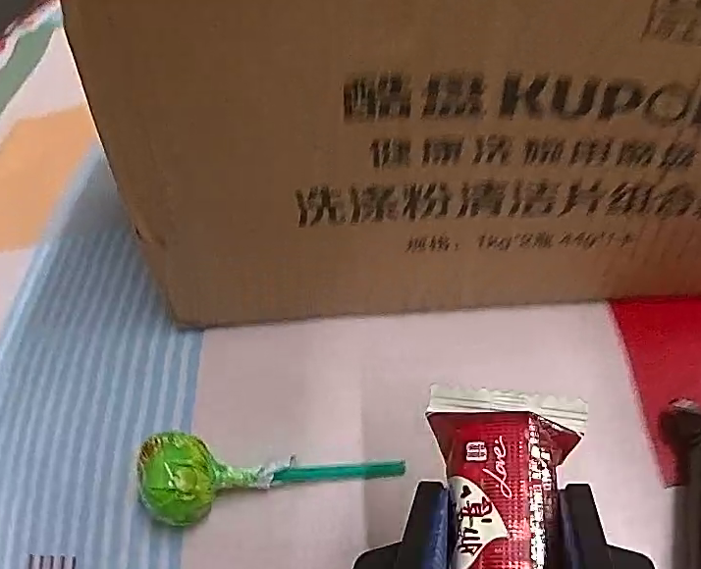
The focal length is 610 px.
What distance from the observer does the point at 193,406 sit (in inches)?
7.46

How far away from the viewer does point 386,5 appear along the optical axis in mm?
120

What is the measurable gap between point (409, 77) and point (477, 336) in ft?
0.312

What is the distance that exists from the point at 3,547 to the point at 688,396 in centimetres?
23.2

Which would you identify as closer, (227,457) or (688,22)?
(688,22)

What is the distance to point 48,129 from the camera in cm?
32.9

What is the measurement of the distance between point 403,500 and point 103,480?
96 mm

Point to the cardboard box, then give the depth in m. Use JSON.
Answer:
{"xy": [491, 105], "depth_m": 0.139}

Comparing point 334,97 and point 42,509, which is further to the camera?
point 42,509

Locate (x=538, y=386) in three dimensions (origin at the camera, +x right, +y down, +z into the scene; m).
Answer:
(0.059, 0.032, 0.181)

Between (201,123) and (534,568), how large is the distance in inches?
4.87

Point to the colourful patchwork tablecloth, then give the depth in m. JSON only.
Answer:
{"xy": [49, 389], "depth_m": 0.201}

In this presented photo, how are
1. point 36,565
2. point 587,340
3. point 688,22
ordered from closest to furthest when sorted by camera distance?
point 688,22
point 36,565
point 587,340

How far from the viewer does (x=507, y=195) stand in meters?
0.161

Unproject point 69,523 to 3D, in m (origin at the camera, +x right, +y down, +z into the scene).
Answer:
(-0.093, 0.070, 0.165)

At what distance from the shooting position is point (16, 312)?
230 mm

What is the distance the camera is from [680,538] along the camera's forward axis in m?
0.140

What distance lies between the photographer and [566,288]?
19.2cm

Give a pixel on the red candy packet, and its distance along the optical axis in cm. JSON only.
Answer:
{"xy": [506, 517], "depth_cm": 10.2}

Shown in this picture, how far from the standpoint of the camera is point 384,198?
16.2 cm
